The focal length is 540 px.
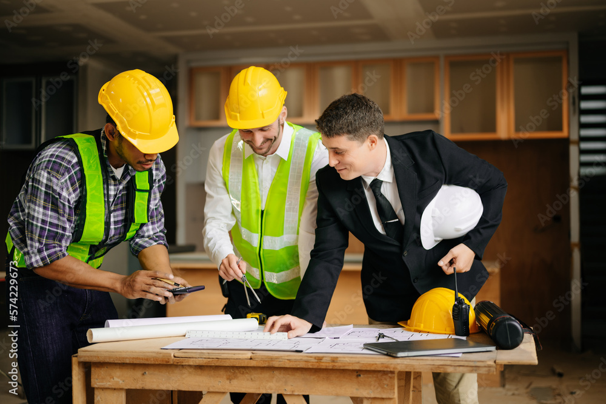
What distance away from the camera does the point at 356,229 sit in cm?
193

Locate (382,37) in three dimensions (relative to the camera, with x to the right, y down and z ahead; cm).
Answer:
(71, -148, 486)

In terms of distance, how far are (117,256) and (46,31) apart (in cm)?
212

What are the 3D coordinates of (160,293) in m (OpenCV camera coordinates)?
(-0.46, 0.30, 1.76)

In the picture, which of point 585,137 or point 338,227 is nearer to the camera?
point 338,227

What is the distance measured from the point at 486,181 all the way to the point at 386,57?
3363mm

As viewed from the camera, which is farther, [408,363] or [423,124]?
[423,124]

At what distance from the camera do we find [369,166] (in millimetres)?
1859

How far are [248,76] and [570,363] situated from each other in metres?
3.67

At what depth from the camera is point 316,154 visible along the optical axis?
7.24ft

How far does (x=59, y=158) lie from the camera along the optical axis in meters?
1.76

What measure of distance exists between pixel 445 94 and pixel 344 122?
3.40 metres

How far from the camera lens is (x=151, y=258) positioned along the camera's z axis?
211 centimetres

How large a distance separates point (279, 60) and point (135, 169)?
356cm

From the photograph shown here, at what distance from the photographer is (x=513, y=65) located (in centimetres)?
484

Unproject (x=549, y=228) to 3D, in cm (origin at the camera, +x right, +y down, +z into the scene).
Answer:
(236, 25, 519)

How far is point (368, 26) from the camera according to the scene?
4559 millimetres

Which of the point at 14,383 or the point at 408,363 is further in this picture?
the point at 14,383

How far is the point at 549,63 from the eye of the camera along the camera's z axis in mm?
4785

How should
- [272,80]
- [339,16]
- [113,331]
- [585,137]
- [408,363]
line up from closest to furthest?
[408,363], [113,331], [272,80], [339,16], [585,137]

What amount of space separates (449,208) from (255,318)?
0.77 m

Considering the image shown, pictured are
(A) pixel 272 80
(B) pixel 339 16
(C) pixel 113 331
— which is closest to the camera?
(C) pixel 113 331

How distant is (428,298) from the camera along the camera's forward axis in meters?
1.77
